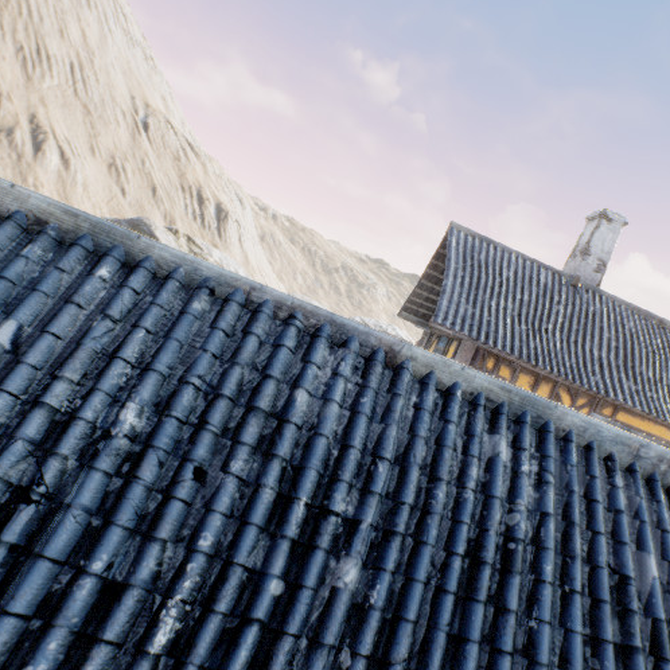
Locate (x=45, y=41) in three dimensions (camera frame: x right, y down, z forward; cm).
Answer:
(-3343, -3401, 5539)

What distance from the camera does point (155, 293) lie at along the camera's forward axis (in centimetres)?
265

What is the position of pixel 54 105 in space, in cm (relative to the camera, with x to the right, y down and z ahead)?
(-3068, -2512, 5202)

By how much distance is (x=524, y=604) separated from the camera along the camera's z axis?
2.24 m

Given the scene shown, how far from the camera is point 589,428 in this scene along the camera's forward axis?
113 inches

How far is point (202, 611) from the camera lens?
6.34ft

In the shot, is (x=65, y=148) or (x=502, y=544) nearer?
(x=502, y=544)

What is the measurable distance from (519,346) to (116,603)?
10.6 m

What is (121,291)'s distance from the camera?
2577 millimetres

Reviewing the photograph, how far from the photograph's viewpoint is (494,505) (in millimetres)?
2435

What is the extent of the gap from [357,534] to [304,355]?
1.08 m

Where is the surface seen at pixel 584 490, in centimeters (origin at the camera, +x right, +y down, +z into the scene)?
(167, 104, 268)

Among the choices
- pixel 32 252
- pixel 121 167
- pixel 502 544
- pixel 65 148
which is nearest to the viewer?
pixel 502 544

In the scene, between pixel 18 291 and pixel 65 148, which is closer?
pixel 18 291

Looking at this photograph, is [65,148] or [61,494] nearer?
[61,494]

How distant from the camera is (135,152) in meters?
60.4

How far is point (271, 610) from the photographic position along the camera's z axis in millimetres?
1996

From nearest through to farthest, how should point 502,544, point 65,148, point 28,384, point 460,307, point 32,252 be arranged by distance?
point 28,384 < point 502,544 < point 32,252 < point 460,307 < point 65,148

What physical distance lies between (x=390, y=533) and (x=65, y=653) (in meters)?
1.48

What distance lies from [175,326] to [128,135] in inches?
2731

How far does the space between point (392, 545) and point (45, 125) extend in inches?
2330

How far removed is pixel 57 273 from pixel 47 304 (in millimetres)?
188

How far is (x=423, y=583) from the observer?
7.12ft
